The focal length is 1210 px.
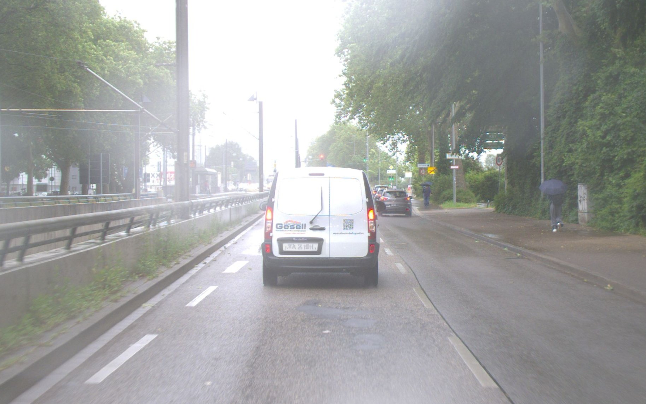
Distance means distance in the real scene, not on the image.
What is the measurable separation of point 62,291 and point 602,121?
28997 mm

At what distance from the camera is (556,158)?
47720 mm

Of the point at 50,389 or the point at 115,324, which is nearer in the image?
the point at 50,389

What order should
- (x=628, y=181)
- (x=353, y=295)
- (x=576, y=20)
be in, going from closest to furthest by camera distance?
(x=353, y=295)
(x=628, y=181)
(x=576, y=20)

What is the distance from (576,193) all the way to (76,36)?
3971 cm

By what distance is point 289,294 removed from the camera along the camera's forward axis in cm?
1707

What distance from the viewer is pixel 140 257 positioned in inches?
700

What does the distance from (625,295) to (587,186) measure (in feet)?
89.1

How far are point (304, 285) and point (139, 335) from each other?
6.29 meters

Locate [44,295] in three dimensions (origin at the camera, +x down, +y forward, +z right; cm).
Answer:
(88, 1144, -263)

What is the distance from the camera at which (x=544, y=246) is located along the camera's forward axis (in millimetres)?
28611

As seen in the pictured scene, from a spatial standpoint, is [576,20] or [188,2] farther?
[576,20]

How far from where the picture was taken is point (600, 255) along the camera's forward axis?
978 inches

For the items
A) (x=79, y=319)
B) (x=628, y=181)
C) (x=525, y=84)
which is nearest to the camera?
(x=79, y=319)

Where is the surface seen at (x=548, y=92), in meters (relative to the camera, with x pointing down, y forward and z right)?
(-4.49, 50.04, 9.30)

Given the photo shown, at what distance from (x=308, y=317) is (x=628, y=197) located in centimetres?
2420

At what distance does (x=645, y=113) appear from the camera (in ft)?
124

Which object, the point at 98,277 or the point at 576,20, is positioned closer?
the point at 98,277

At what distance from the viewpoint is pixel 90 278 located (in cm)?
1378

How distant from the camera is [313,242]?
17157 millimetres

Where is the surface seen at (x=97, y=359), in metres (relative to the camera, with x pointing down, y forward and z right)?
(1.36, 10.52, -1.96)

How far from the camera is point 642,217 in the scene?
35294 mm

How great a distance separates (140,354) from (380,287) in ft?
22.4
